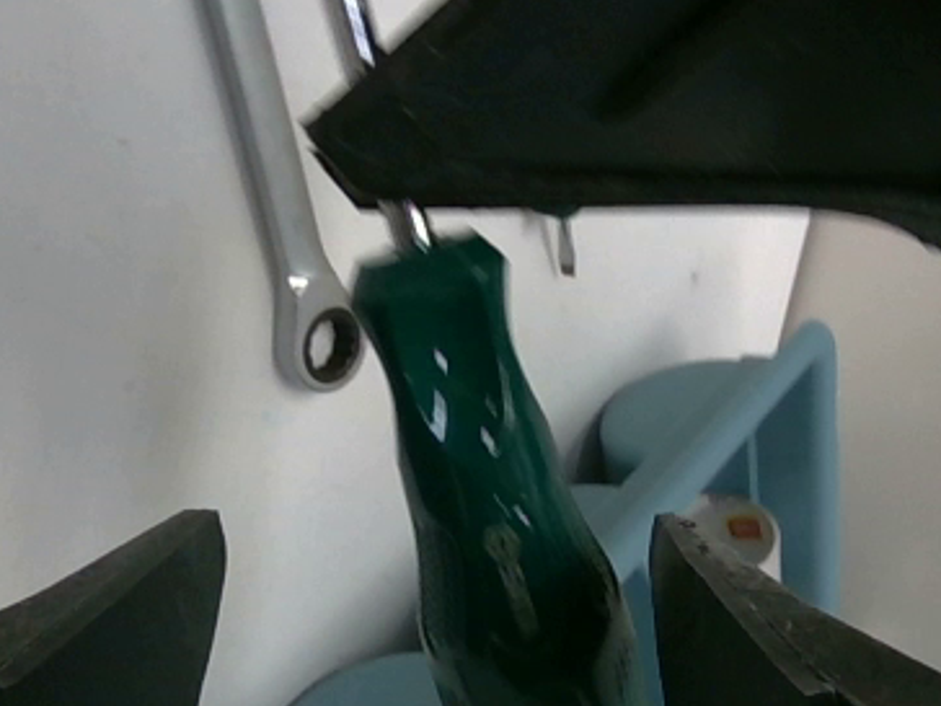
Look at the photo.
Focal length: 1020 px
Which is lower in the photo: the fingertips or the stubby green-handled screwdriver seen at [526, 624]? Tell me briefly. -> In the photo, the stubby green-handled screwdriver seen at [526, 624] appears lower than the fingertips.
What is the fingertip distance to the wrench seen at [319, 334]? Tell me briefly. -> Something like 0.234 metres.
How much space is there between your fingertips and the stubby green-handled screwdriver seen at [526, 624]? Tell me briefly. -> Close to 0.019 metres.
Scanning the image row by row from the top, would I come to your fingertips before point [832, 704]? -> Yes.
